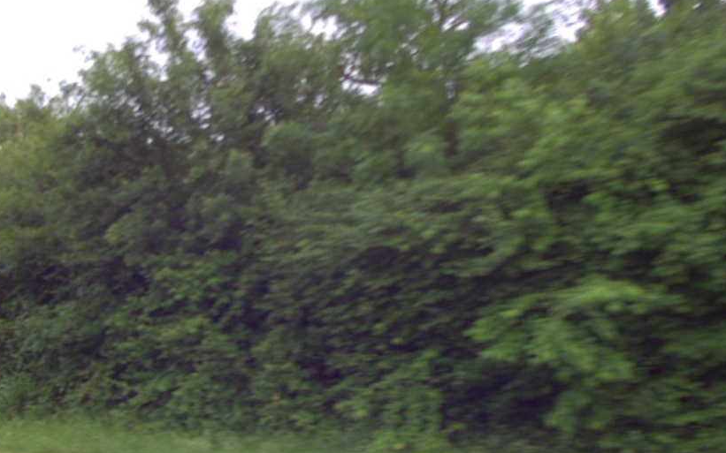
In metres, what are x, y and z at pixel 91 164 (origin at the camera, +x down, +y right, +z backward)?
(-1.06, -4.62, -14.72)

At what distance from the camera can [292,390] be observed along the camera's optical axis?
12.9 m

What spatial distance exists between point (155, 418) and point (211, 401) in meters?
1.70

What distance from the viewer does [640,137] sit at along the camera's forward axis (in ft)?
34.1

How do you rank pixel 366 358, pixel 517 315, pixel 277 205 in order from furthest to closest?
pixel 277 205 > pixel 366 358 > pixel 517 315

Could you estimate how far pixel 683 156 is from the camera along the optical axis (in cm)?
1029

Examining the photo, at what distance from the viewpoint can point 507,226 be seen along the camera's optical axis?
36.0ft

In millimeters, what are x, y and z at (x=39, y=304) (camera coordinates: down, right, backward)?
(1475, -6465, -16888)

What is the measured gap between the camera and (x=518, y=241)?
402 inches

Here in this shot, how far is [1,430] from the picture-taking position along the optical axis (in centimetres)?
1494

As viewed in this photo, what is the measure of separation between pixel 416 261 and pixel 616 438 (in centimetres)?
315

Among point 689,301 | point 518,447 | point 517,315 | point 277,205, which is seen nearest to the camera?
point 689,301

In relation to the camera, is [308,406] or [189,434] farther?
[189,434]

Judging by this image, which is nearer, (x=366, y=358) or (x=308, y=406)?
(x=366, y=358)

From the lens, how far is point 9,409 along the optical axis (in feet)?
54.9

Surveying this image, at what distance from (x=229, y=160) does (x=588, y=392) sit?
624 cm

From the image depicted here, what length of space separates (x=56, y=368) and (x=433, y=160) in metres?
8.73

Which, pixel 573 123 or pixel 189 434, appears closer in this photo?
pixel 573 123

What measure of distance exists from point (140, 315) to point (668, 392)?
849cm

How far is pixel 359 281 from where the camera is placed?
13.5 metres

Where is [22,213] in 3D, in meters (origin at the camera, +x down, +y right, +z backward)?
(-0.29, -6.23, -15.55)

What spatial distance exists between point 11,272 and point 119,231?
4.68m

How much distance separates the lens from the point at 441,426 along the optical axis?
455 inches
